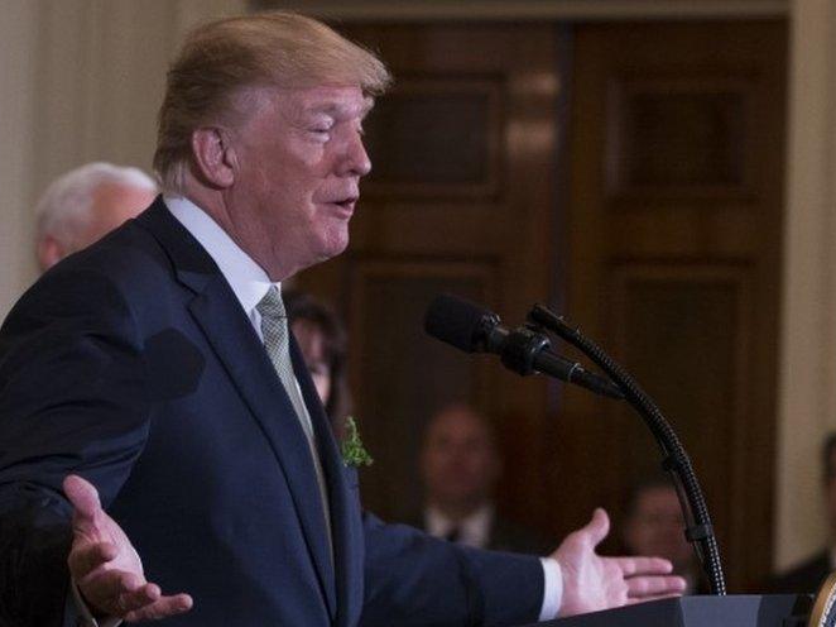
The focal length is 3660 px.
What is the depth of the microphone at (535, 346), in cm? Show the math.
Opposite edges: (425, 314), (622, 394)
True span parallel to the image plane ≈ 23.8 cm
Span in pixels = √((622 - 425)² + (394 - 314)²) = 213 px
Distance from the camera = focal length · true span / span in pixels = 3660 · 23.8 / 213 = 409.0 cm
